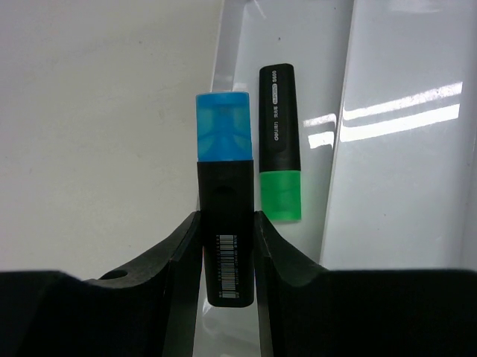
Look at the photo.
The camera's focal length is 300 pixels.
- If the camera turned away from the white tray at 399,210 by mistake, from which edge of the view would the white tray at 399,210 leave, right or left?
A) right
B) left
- A
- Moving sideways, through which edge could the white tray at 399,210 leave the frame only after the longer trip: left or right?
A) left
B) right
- A
